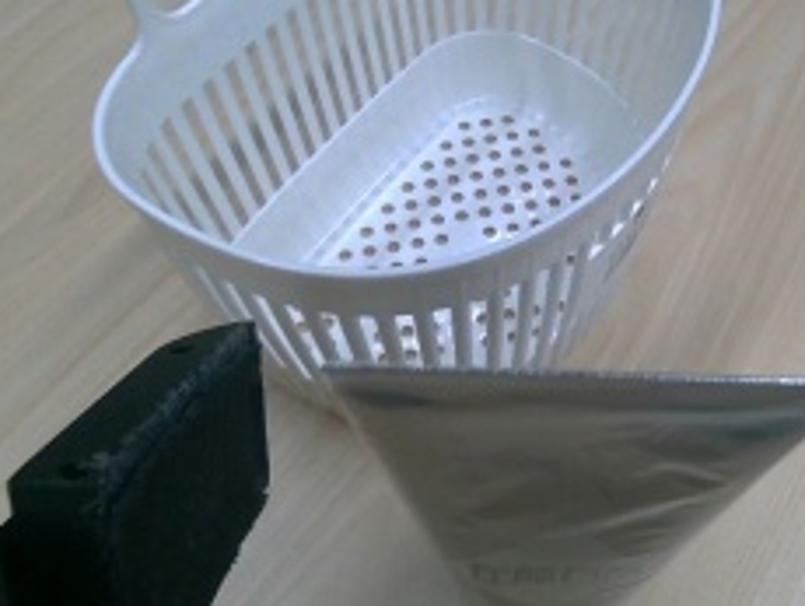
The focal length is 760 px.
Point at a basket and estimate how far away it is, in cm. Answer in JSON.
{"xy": [386, 124], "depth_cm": 27.1}
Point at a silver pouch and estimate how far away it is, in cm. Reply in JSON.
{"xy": [565, 471], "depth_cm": 10.0}
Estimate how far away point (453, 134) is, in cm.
29.0
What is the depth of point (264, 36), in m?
0.205
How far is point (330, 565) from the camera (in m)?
0.217
